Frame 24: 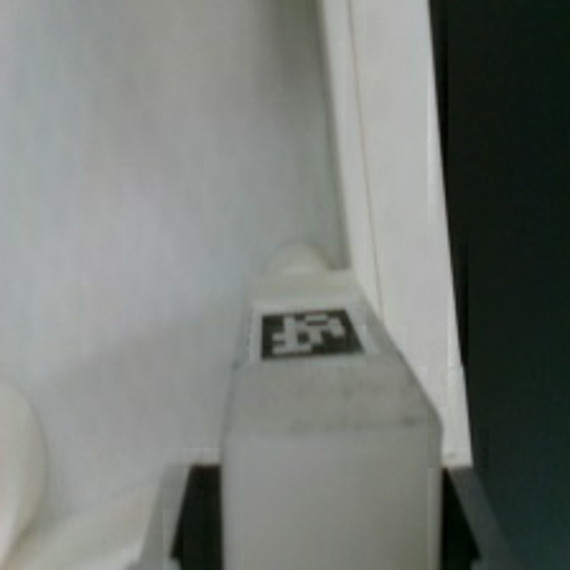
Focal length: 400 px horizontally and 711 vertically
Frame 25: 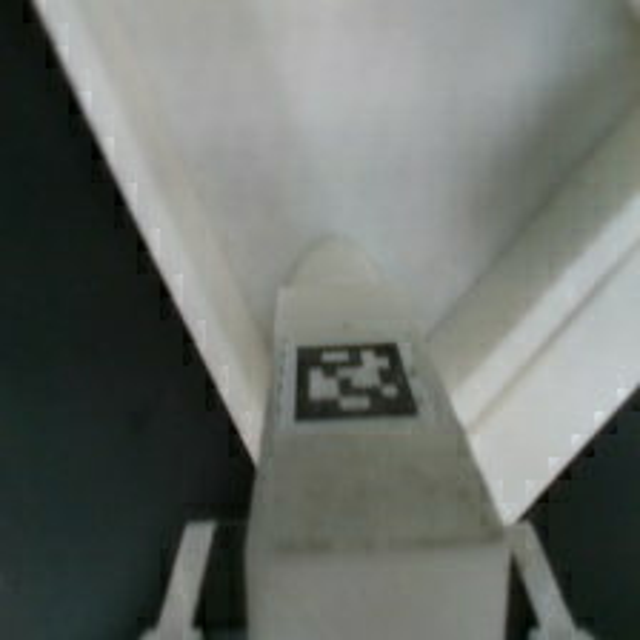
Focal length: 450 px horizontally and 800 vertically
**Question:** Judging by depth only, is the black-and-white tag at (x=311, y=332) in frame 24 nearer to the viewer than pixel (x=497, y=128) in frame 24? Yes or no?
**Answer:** yes

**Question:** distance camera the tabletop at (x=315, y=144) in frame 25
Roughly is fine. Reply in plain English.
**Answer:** The tabletop at (x=315, y=144) in frame 25 has a depth from the camera of 130 millimetres.

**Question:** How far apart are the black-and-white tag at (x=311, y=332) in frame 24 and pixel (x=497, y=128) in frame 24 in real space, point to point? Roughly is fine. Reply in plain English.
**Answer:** Between the black-and-white tag at (x=311, y=332) in frame 24 and pixel (x=497, y=128) in frame 24, the distance is 94 millimetres.

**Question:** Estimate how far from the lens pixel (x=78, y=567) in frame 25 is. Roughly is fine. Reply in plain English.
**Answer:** The camera sees pixel (x=78, y=567) in frame 25 at a depth of 155 millimetres.

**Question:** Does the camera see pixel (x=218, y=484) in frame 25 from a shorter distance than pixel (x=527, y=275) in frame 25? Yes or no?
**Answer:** no

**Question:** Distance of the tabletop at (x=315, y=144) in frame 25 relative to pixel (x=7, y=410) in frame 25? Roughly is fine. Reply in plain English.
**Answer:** From pixel (x=7, y=410) in frame 25 to the tabletop at (x=315, y=144) in frame 25 it is 108 millimetres.

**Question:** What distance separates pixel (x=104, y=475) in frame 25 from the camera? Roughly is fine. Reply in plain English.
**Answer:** From the lens, pixel (x=104, y=475) in frame 25 is about 149 millimetres away.

